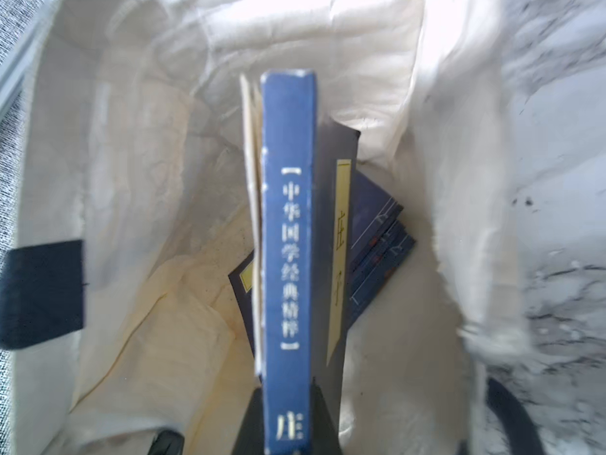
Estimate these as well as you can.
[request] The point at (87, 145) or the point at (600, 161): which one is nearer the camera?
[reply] the point at (87, 145)
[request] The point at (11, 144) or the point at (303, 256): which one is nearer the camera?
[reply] the point at (303, 256)
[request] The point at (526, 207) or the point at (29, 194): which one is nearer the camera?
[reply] the point at (29, 194)
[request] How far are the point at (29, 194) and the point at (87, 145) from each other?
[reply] 0.030 meters
